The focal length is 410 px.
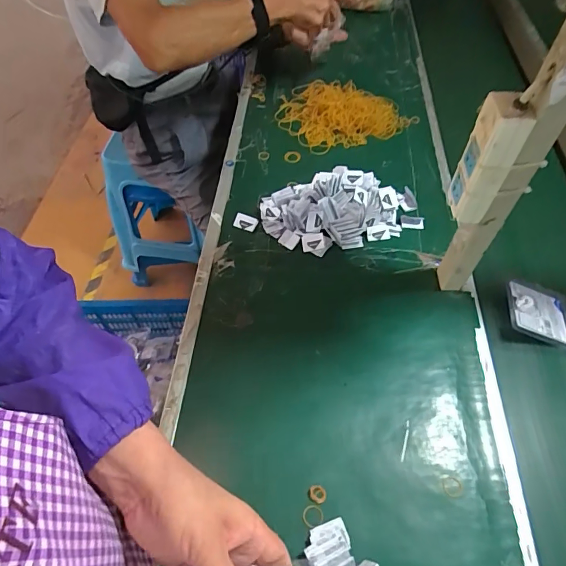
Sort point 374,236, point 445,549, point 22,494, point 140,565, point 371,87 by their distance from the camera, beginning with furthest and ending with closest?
point 371,87
point 374,236
point 445,549
point 140,565
point 22,494

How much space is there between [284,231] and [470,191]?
31.0 cm

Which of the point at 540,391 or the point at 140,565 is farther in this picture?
the point at 540,391

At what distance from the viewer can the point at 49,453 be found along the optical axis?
0.764ft

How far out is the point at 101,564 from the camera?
0.257 metres

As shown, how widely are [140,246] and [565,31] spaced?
4.355 ft

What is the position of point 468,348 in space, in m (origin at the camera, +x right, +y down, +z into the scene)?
(0.254, 0.089, 0.566)

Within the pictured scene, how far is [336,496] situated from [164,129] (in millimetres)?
869

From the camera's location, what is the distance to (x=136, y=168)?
43.78 inches

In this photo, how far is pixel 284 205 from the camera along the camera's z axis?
0.700 metres

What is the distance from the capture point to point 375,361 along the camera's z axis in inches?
21.83

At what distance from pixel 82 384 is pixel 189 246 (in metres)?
1.142

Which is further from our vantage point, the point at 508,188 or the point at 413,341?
the point at 413,341

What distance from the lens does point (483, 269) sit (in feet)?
2.556

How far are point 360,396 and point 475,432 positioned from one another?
0.464ft

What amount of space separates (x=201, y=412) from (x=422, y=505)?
0.271m

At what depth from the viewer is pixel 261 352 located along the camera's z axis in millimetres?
567

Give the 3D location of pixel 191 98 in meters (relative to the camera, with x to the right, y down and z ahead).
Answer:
(-0.222, -0.445, 1.001)

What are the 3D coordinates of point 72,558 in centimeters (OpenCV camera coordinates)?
(-11.6, 15.1, 22.7)

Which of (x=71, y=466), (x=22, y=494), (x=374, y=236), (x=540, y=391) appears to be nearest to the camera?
(x=22, y=494)

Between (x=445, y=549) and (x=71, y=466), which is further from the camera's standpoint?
(x=445, y=549)

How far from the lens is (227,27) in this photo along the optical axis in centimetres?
72.3

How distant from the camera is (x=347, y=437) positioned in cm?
50.7
